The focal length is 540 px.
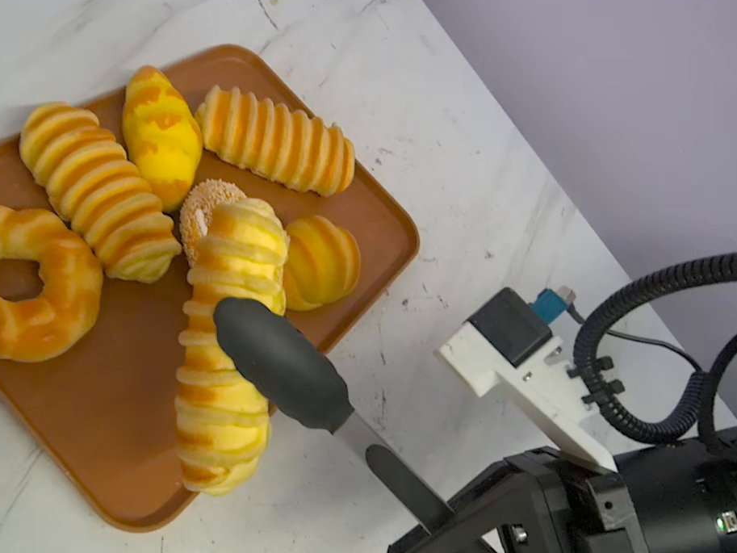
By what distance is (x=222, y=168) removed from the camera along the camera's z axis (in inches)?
18.44

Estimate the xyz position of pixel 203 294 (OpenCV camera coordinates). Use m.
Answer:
(-0.084, 0.008, 0.264)

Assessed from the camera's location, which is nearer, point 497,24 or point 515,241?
point 515,241

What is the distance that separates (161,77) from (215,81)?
87 mm

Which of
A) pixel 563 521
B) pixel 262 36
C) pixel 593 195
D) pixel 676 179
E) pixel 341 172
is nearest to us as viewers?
pixel 563 521

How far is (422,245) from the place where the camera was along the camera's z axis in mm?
567

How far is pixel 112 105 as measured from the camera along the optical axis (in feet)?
1.423

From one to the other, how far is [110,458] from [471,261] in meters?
0.401

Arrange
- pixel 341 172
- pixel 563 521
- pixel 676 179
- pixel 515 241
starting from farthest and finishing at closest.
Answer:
pixel 676 179
pixel 515 241
pixel 341 172
pixel 563 521

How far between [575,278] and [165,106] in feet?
1.561

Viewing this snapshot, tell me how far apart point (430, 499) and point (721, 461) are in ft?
0.410

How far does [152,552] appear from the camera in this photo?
29.7 centimetres

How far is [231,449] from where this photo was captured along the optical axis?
25.2 centimetres

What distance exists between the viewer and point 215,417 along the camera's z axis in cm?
25.3

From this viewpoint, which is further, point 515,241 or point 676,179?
point 676,179

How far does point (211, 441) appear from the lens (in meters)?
0.251

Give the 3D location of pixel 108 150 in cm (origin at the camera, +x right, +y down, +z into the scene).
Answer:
(-18.6, -8.5, 36.7)

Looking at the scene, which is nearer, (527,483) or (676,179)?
(527,483)

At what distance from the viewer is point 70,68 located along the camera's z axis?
1.433ft

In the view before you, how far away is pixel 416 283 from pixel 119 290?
0.910ft

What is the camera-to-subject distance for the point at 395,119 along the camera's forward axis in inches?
25.50

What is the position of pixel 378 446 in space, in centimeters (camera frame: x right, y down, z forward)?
(0.3, 8.3, 28.9)

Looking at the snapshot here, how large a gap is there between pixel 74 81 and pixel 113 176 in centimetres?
13.6
